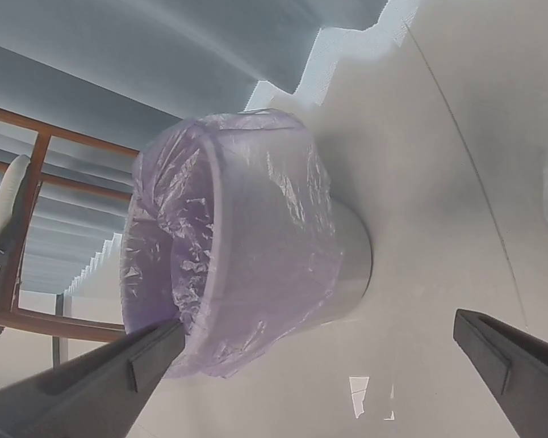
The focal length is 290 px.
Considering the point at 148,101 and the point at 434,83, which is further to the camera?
the point at 148,101

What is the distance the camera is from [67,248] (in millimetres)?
1383

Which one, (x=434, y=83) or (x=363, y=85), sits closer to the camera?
(x=434, y=83)

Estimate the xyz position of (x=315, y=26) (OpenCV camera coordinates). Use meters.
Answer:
(0.064, -0.333, 0.441)

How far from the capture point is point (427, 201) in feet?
1.03

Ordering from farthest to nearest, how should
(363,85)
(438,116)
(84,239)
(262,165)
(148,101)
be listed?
(84,239)
(148,101)
(363,85)
(438,116)
(262,165)

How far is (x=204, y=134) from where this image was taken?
0.21 metres

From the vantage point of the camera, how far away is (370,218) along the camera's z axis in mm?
370

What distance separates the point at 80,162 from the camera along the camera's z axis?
0.77 meters

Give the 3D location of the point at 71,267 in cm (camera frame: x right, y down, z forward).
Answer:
(-129.4, 33.3, 173.6)

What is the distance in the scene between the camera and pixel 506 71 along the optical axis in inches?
9.52

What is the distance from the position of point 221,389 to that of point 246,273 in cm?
48.4

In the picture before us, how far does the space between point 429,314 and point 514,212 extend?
0.14 metres

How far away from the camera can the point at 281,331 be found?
24.1cm

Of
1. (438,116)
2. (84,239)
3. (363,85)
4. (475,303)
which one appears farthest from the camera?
(84,239)

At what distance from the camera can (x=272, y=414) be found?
439mm

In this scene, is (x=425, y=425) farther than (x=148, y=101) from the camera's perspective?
No

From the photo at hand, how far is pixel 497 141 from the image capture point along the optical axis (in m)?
0.25

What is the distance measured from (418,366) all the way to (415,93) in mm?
338

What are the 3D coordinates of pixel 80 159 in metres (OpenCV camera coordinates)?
(-0.545, -0.150, 0.749)

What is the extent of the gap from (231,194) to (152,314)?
0.637ft

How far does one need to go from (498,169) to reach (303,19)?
385 mm

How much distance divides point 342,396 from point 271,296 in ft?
0.80
